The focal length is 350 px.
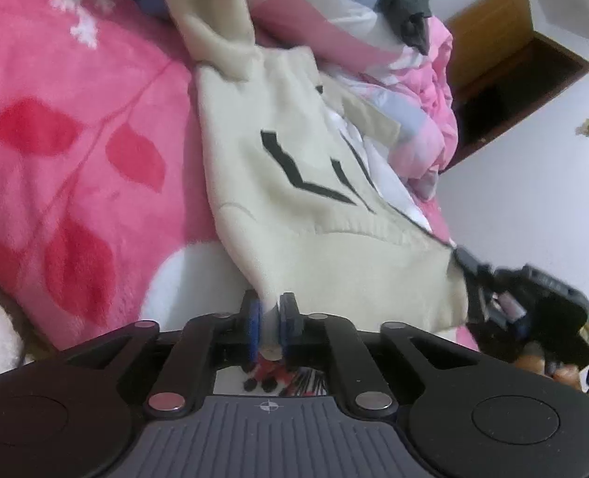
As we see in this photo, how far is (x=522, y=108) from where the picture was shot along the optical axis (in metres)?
2.012

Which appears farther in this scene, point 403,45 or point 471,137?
point 471,137

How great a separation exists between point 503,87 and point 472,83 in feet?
0.990

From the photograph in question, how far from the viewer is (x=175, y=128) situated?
9.40 inches

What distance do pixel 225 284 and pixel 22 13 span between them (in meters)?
0.240

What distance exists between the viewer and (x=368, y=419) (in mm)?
60

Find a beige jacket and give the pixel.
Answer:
(293, 154)

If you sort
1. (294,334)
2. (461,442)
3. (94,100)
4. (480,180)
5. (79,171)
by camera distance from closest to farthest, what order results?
(461,442) → (294,334) → (79,171) → (94,100) → (480,180)

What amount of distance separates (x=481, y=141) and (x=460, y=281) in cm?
232.2

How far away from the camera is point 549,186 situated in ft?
5.271

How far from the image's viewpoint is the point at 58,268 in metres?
0.139

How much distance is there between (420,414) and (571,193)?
2089 millimetres

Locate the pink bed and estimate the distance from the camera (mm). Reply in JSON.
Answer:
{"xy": [36, 136], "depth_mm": 136}

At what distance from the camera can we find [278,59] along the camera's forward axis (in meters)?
0.465

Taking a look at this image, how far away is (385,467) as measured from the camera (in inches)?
1.84

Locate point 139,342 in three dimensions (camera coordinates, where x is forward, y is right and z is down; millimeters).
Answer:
(82, -40, 27)

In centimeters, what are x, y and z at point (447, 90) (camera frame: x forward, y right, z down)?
(119.0, 60.5, -56.6)

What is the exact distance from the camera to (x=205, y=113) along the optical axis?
0.255 meters

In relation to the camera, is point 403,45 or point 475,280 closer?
point 475,280
